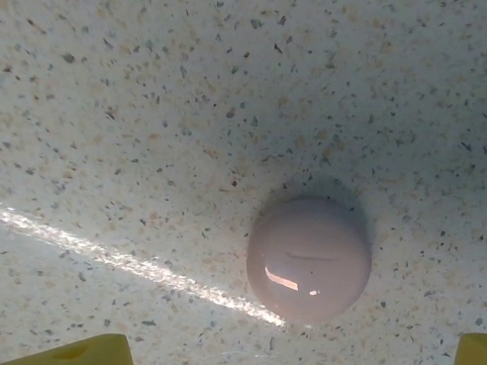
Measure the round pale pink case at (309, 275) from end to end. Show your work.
Physical size: about 5.0 cm
Opposite edges: (309, 197), (309, 323)
Size in pixels = 323 - 197 = 126 px
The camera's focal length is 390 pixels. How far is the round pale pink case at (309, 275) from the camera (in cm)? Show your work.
Depth = focal length * physical size / size in pixels = 390 * 5.0 / 126 = 15.5 cm
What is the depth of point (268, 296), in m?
0.15
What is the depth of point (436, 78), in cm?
15.2
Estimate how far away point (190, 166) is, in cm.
15.4
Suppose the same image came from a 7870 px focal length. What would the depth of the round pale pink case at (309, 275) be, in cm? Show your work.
Depth = focal length * physical size / size in pixels = 7870 * 5.0 / 126 = 312.3 cm
